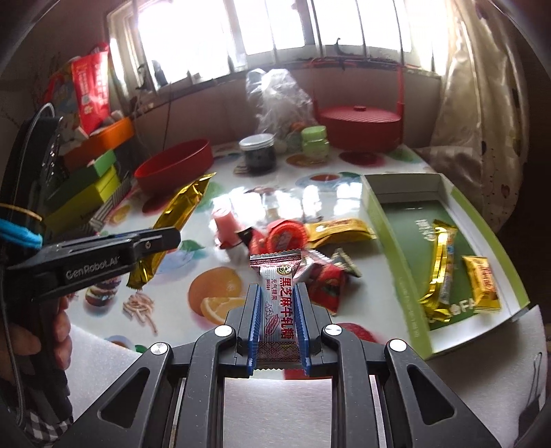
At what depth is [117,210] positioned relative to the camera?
431mm

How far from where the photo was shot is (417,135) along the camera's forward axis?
55.9 centimetres

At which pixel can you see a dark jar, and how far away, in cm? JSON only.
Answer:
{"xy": [258, 152], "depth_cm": 39.6}

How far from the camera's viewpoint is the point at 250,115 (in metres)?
0.583

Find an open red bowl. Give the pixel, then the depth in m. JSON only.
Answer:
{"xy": [176, 165], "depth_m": 0.404}

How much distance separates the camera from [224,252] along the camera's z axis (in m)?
0.260

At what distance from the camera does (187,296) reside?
0.218 metres

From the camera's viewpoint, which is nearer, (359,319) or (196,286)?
(359,319)

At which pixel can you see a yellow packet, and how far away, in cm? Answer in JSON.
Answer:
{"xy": [338, 227], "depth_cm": 23.1}

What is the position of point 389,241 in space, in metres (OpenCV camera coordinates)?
(0.117, 0.007, 0.195)

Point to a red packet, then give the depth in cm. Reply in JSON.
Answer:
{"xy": [327, 283], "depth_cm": 18.9}

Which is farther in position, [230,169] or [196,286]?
[230,169]

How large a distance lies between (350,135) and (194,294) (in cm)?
42.7

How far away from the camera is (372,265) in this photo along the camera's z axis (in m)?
0.208

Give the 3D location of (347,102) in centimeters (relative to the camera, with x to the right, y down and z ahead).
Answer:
(22.2, -40.2, 52.6)

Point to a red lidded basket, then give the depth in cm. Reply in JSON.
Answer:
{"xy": [362, 124], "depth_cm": 37.9}

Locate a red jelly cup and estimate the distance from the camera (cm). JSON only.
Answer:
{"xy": [286, 234], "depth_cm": 21.8}

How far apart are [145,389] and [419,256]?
0.845ft

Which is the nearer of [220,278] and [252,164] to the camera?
[220,278]

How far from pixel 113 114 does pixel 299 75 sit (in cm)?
61.7

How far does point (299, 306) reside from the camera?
9.5 centimetres

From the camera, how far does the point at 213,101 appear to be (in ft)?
1.818

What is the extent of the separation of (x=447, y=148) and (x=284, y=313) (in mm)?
705
